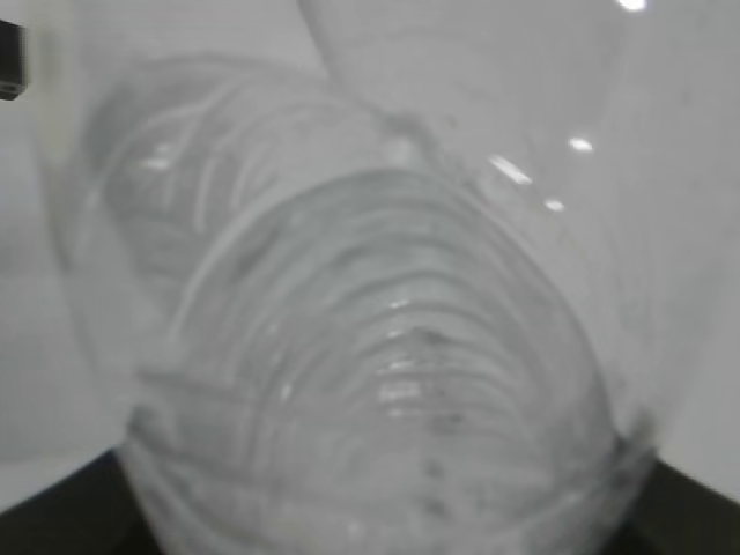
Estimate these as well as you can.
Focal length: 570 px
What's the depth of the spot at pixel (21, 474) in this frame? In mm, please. 261 mm
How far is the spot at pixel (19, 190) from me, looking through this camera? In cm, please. 32.4 cm
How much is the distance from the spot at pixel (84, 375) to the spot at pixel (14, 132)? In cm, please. 15.0 cm
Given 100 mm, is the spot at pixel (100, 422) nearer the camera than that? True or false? false
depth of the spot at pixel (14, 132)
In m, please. 0.334 m
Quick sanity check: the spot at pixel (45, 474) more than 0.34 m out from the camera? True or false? false
